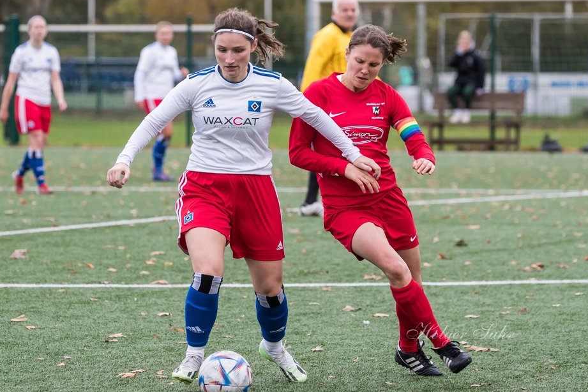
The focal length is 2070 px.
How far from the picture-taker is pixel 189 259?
16.8m

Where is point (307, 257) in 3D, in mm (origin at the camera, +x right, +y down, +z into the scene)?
(111, 513, 17193)

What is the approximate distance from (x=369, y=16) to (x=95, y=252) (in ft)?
91.8

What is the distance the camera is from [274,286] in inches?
391

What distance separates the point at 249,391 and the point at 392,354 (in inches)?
61.7

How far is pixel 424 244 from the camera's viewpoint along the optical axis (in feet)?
61.0

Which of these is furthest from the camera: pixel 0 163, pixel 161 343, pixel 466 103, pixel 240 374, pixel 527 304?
pixel 466 103

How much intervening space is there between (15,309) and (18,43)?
3127 centimetres

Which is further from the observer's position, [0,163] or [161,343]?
[0,163]

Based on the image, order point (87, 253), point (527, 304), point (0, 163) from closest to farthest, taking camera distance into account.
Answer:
point (527, 304)
point (87, 253)
point (0, 163)

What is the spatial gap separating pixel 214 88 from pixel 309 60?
10979mm

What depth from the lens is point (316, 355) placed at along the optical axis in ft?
36.1

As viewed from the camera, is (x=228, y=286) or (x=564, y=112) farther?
(x=564, y=112)

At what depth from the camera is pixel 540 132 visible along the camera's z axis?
48773 mm

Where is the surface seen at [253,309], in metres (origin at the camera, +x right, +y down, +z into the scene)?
(-0.25, 0.72, 13.08)

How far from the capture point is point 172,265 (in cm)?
1633

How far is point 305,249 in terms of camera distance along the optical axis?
59.0 ft

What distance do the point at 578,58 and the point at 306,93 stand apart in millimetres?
39653

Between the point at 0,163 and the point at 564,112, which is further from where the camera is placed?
the point at 564,112

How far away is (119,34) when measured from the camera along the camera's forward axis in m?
57.0

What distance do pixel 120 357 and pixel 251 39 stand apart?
1.99 metres

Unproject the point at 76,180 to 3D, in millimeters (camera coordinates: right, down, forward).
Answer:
(-3112, -224, 29572)

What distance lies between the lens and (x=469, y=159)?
1477 inches
